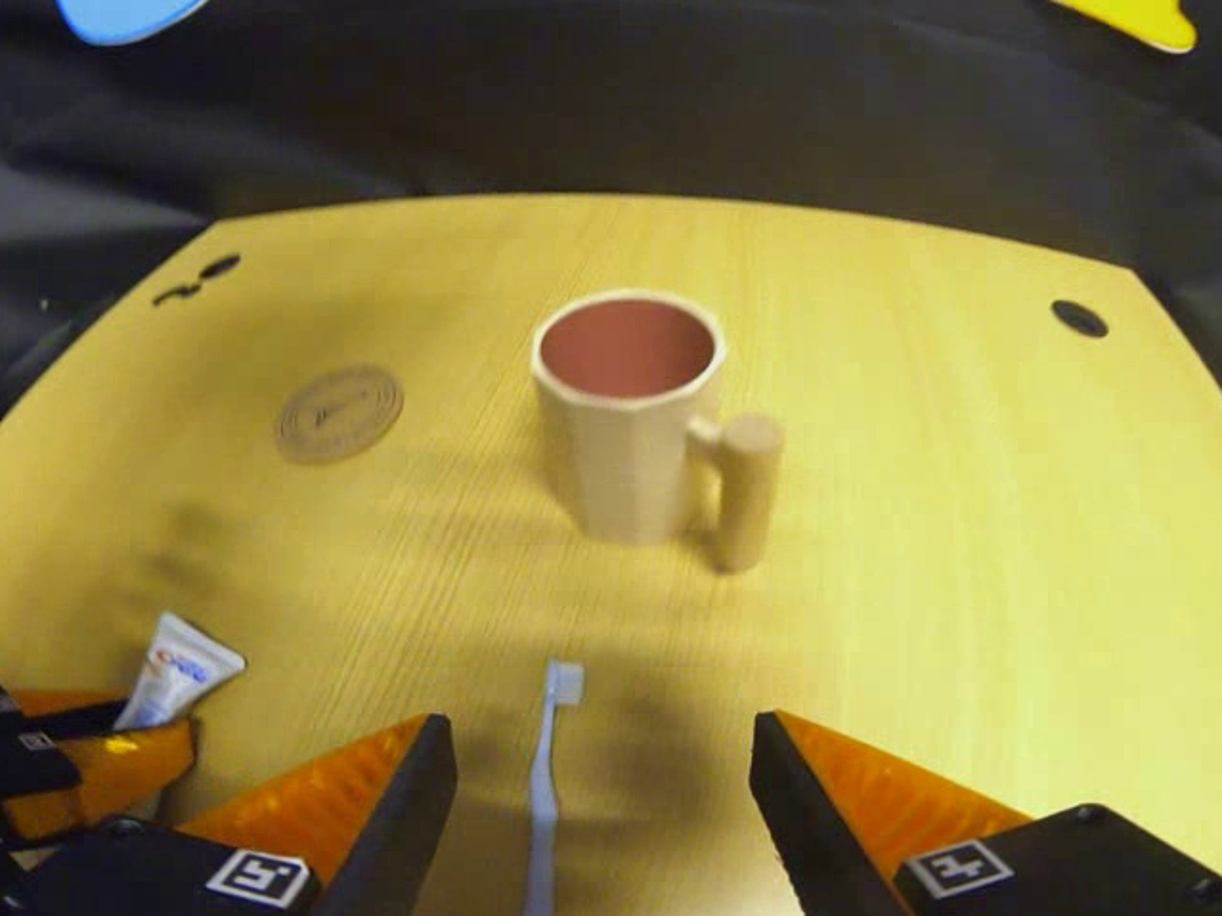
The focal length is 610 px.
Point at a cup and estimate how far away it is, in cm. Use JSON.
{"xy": [628, 348], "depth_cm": 27.3}
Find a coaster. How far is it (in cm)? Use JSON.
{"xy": [347, 406], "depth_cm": 37.8}
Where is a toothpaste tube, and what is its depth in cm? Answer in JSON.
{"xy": [194, 664], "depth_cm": 24.1}
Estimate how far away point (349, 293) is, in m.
0.494
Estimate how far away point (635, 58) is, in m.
0.409
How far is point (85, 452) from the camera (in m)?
0.399
